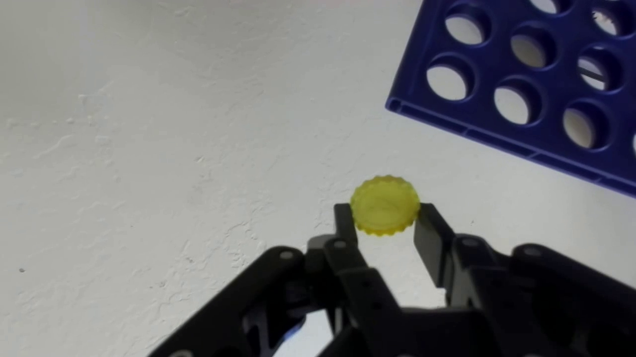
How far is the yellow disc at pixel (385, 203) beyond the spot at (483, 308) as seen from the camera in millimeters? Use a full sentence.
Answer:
Relative to the camera, the yellow disc at pixel (385, 203) is deeper than the spot at (483, 308) by 83 mm.
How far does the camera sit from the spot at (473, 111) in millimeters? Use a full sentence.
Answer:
The spot at (473, 111) appears at a camera distance of 176 mm.
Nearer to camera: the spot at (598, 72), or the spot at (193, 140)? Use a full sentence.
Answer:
Looking at the spot at (598, 72) and the spot at (193, 140), what sits nearer the lens is the spot at (598, 72).
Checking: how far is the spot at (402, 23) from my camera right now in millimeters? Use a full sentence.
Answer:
The estimated depth of the spot at (402, 23) from the camera is 381 mm.
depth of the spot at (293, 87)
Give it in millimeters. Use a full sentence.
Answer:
Along the camera's viewing axis, the spot at (293, 87) is 313 mm out.
